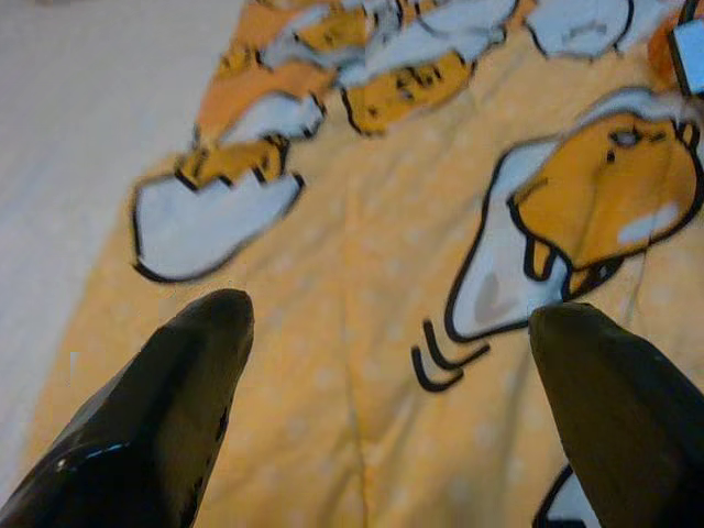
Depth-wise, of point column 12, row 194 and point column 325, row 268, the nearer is point column 325, row 268.
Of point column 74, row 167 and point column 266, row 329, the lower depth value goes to point column 266, row 329.
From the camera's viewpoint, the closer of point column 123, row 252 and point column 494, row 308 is point column 494, row 308.
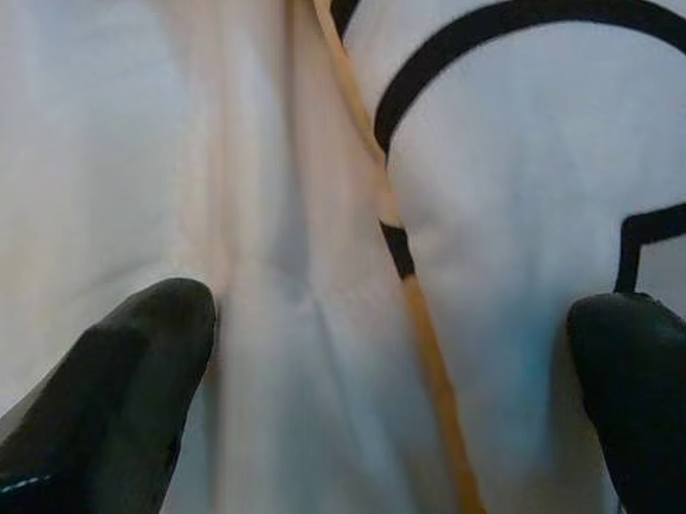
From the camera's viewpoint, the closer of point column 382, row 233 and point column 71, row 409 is point column 71, row 409.
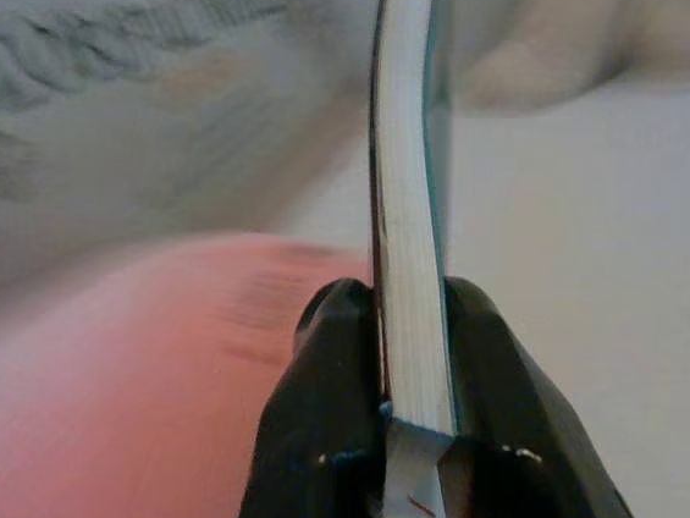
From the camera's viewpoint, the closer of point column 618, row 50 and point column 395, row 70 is point column 395, row 70.
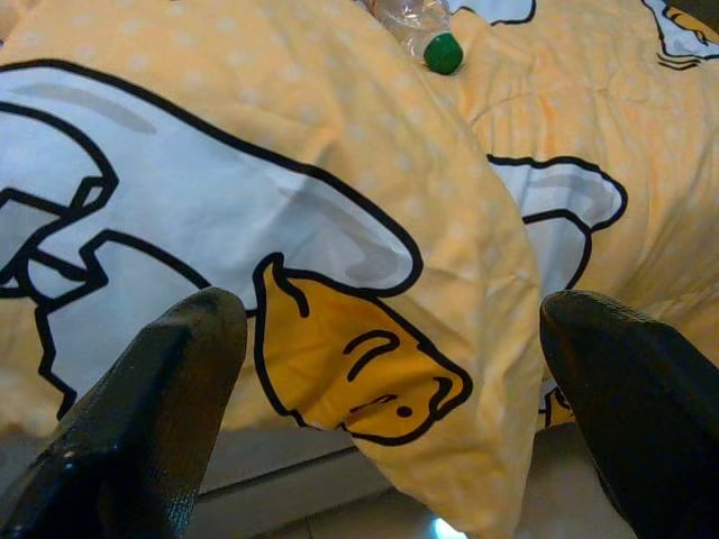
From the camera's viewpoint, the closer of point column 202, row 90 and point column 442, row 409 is point column 202, row 90.
